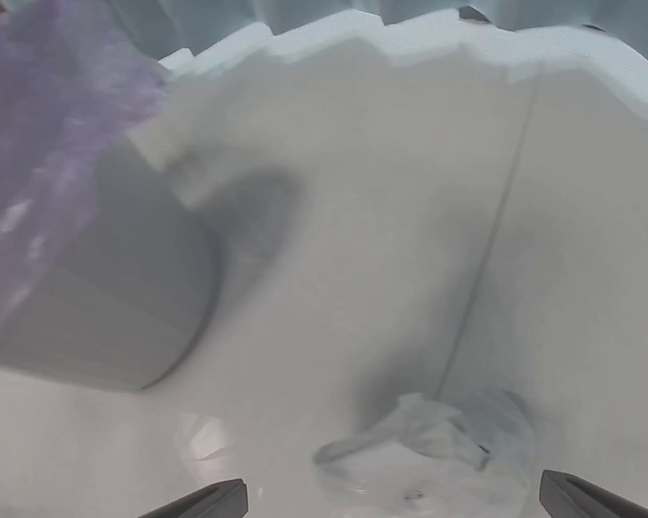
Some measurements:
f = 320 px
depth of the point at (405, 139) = 32 cm
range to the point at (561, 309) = 18 cm
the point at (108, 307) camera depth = 19 cm
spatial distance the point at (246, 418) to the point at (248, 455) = 3 cm
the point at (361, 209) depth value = 29 cm
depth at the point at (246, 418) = 22 cm
